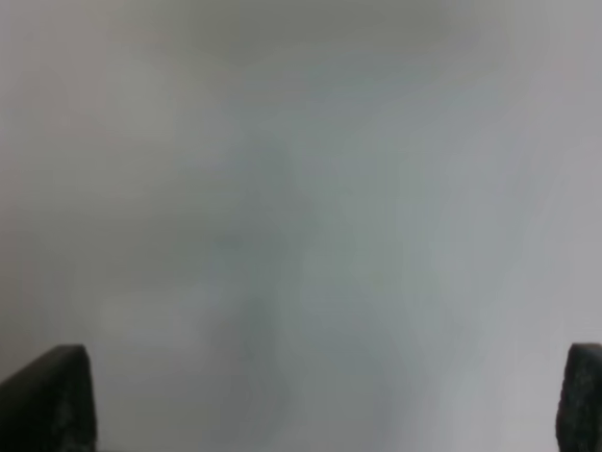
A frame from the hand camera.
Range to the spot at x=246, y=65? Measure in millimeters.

I'd estimate 320mm.

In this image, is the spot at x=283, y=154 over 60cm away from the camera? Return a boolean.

false

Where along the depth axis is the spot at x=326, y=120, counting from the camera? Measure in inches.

Its depth is about 12.2in.

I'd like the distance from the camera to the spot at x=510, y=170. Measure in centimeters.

It's roughly 30.2cm from the lens.

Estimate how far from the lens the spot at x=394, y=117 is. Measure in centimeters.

That's 30.9cm.

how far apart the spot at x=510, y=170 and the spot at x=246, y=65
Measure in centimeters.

~14.1cm

